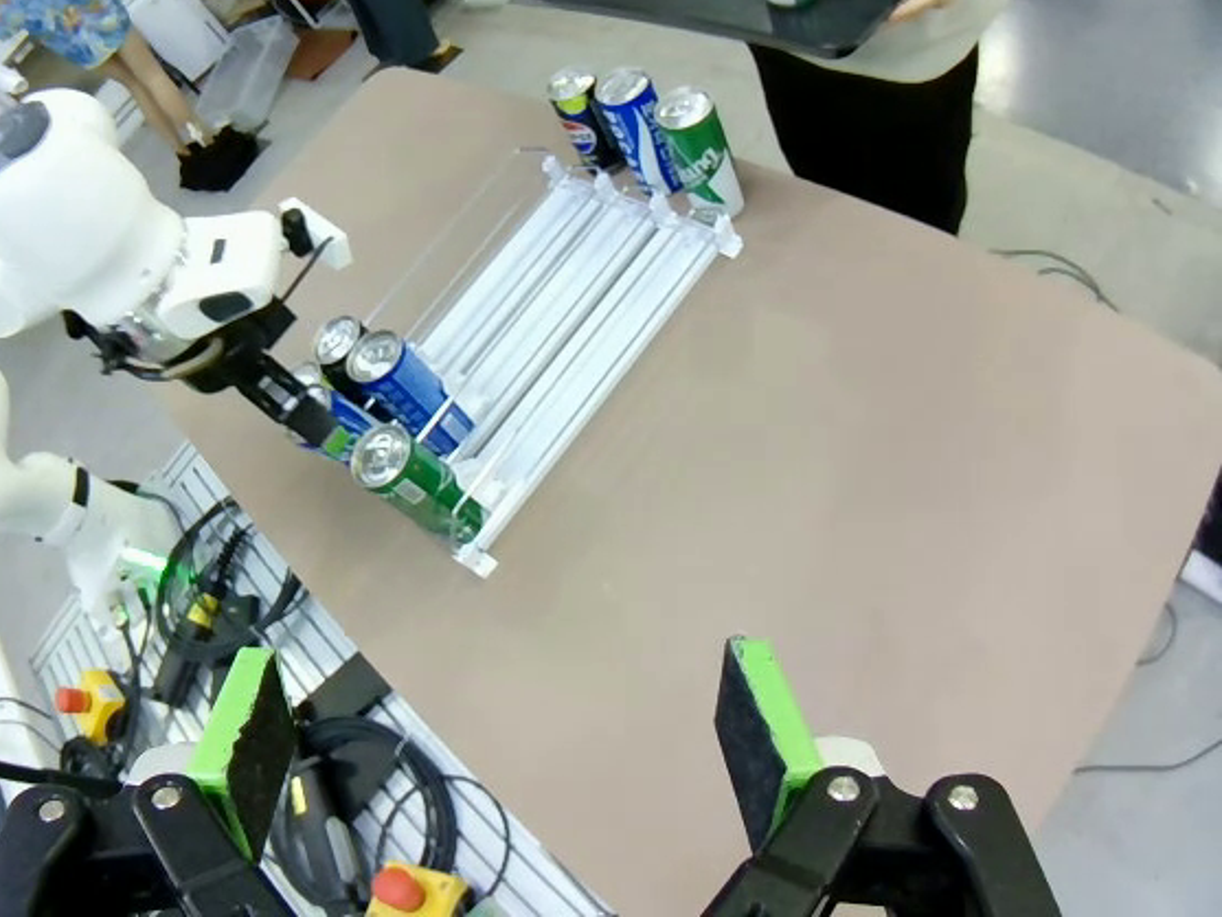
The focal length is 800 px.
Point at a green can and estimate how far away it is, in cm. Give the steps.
Position in the image: (391, 466)
Opposite edges: (402, 510), (437, 457)
Size in the image = √((437 − 402)² + (510 − 457)²) = 64 px
True size ≈ 4.8 cm
Distance = focal length × true size ÷ size in the image = 800 × 4.8 ÷ 64 = 60.0 cm
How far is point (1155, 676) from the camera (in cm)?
104.3
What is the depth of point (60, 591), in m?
2.426
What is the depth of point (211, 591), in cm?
97.2
